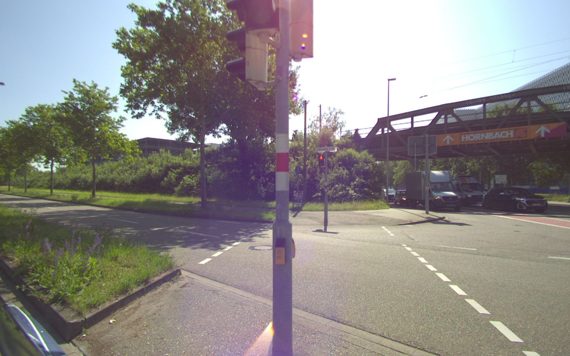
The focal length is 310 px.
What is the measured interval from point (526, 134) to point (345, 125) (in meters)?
51.0

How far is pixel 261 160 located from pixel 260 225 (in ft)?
55.3

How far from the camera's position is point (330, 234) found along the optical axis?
11.9 m

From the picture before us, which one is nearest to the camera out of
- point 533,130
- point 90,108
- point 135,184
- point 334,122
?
point 533,130

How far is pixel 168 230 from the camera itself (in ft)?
38.6

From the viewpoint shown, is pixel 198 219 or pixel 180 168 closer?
pixel 198 219

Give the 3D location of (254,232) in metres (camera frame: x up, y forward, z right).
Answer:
(-2.02, 11.81, -1.18)

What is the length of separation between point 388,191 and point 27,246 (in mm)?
23158

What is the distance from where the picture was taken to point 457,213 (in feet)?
74.8

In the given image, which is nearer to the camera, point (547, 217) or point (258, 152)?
point (547, 217)

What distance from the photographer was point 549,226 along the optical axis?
14.5 meters

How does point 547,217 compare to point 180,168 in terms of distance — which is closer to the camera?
point 547,217

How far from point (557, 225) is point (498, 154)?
17737 millimetres

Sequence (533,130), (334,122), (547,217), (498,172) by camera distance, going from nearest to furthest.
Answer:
1. (547,217)
2. (533,130)
3. (498,172)
4. (334,122)

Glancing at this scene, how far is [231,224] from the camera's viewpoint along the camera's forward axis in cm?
1457

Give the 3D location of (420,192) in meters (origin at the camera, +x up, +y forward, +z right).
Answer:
(-1.20, 25.27, 11.01)

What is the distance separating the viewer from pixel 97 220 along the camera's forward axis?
50.1 ft

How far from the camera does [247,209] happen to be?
24140 mm

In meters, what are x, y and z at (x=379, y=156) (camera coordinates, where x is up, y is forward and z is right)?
(2.12, 31.70, 9.65)

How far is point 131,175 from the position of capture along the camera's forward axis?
54.5 m

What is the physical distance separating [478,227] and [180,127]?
25020mm

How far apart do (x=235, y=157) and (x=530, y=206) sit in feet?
78.2

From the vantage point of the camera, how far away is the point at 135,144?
3134 centimetres
